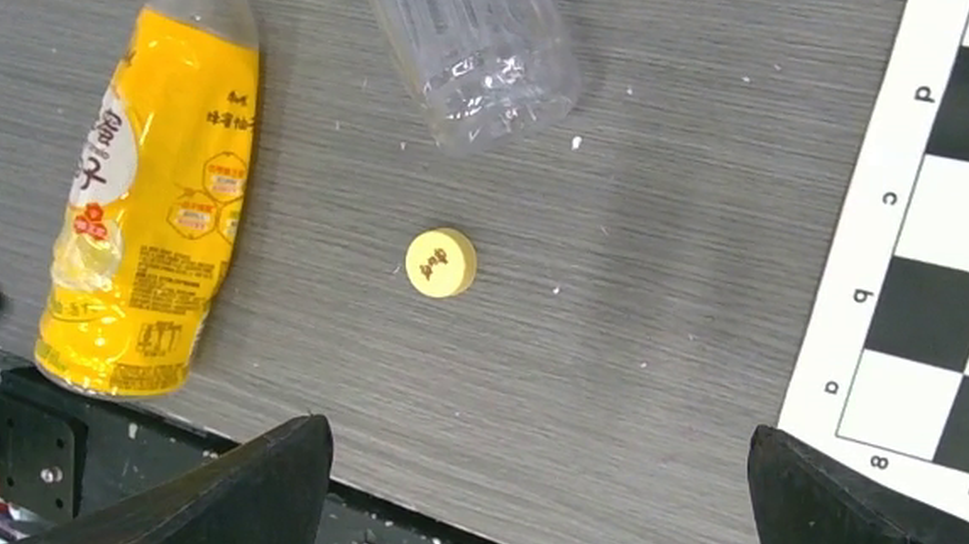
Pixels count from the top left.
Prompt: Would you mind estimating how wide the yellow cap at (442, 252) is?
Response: Around 0.032 meters across.

